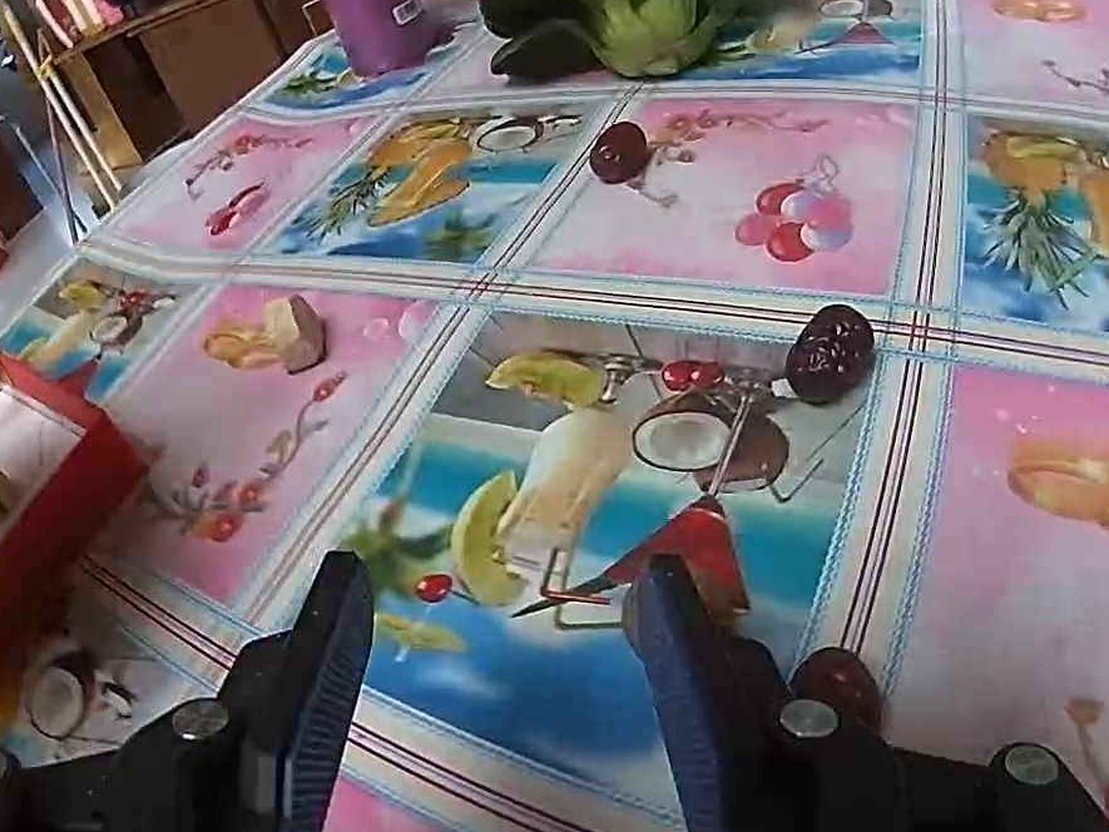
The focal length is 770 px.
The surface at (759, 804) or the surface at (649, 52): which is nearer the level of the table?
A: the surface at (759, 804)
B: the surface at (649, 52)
B
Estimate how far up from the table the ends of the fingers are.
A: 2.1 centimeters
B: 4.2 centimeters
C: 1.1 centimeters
B
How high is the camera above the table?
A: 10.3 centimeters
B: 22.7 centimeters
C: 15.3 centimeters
C
